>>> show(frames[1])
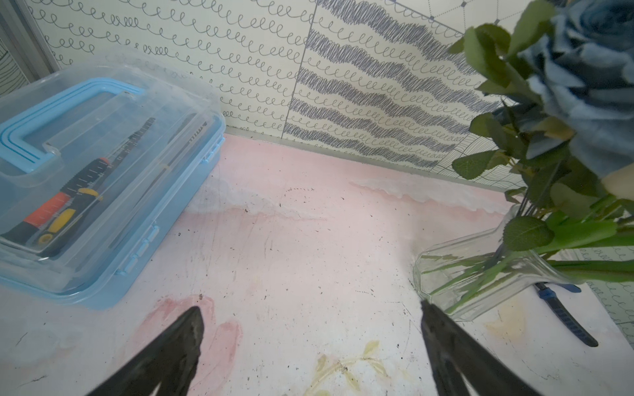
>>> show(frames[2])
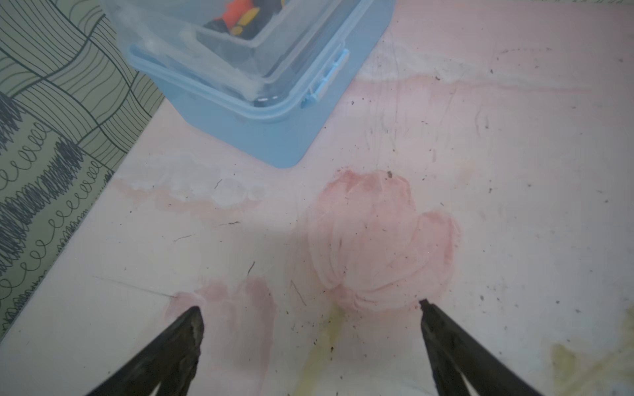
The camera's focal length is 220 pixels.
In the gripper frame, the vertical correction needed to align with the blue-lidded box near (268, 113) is 68 mm up.
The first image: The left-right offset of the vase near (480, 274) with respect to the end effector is 226 mm to the right.
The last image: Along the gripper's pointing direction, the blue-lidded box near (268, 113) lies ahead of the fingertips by 79 mm.
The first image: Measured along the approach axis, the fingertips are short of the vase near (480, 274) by 158 mm.
